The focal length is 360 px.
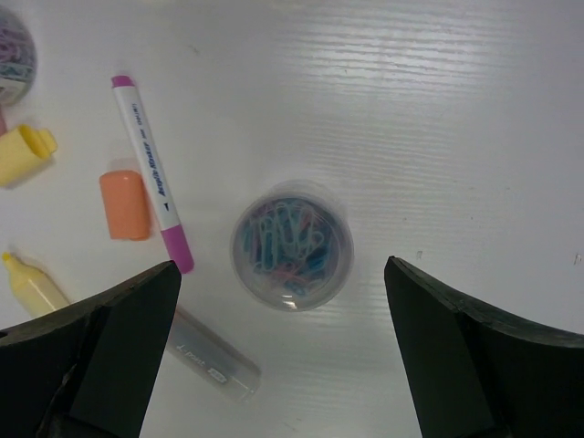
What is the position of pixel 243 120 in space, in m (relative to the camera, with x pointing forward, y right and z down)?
(0.211, -0.030, -0.059)

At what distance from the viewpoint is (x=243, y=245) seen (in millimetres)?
177

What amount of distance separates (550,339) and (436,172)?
0.154 metres

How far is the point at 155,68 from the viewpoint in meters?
0.209

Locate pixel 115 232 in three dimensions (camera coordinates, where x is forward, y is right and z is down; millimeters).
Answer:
(215, -107, 6)

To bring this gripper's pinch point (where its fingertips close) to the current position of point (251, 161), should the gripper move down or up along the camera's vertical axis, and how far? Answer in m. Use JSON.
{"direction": "up", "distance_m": 0.055}

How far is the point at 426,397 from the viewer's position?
0.344ft

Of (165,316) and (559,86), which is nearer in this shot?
(165,316)

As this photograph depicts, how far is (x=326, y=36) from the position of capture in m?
0.199

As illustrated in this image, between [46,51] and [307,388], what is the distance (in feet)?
0.874

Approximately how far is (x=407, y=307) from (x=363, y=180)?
4.15 inches

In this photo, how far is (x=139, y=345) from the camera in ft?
0.366

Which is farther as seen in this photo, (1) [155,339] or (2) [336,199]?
(2) [336,199]

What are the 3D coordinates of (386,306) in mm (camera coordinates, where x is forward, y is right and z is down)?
(226, 58, 53)

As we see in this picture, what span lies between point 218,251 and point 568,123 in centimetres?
21.5

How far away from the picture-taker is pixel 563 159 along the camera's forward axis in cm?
20.1

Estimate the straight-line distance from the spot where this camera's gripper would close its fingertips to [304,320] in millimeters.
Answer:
95

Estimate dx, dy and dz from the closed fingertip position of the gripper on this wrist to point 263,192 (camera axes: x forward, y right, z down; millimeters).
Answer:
(69, -13, -37)

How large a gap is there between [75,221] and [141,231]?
0.172 feet

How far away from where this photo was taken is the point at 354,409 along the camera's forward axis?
0.242m

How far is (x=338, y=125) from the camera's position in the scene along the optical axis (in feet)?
0.680

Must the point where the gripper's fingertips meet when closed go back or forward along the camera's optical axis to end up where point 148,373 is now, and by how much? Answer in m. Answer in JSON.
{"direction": "back", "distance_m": 0.031}

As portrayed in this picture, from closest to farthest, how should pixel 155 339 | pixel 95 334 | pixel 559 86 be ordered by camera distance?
pixel 95 334
pixel 155 339
pixel 559 86

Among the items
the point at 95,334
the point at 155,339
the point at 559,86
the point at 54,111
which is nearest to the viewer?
the point at 95,334

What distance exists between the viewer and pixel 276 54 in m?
0.203

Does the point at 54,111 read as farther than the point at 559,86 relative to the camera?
Yes

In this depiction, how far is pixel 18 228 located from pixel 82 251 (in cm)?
4.6
